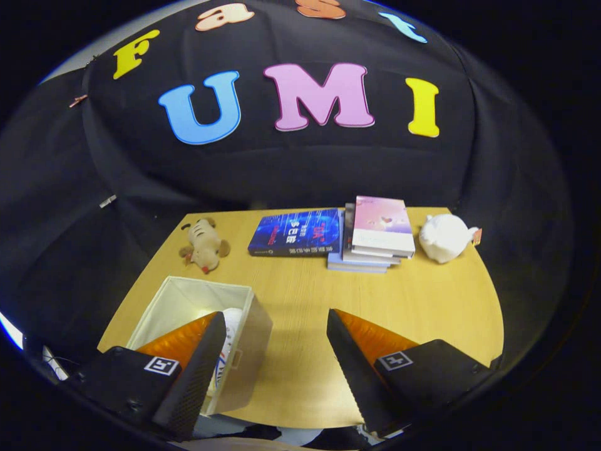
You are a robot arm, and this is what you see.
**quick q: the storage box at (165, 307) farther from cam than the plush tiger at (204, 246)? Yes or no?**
No.

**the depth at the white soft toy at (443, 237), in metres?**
0.460

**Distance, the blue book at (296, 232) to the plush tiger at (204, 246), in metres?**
0.291

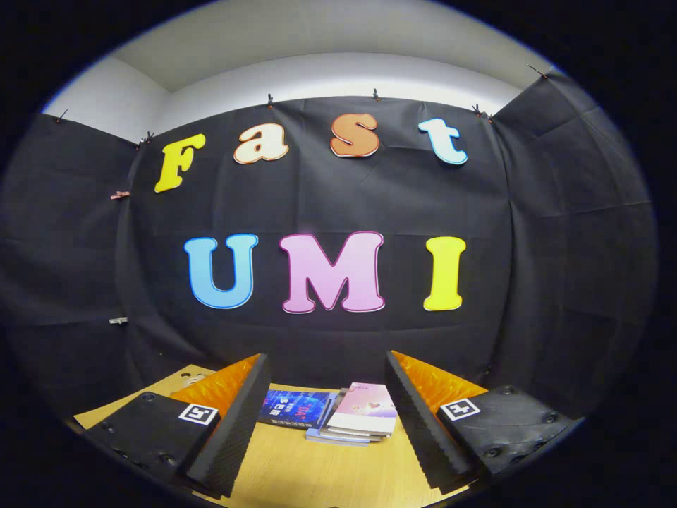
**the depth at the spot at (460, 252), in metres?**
0.825

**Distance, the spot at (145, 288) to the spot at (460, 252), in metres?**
1.482

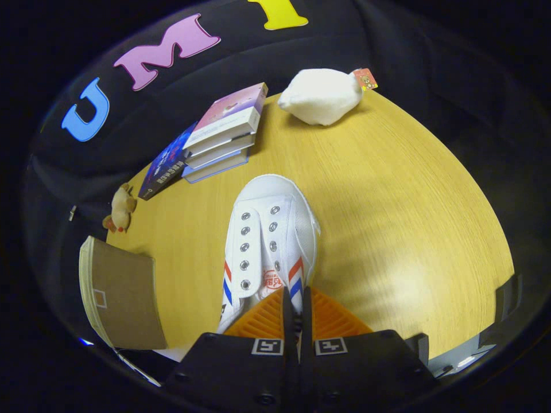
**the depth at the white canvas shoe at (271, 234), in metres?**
0.156

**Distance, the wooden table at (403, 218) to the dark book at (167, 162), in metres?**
0.521

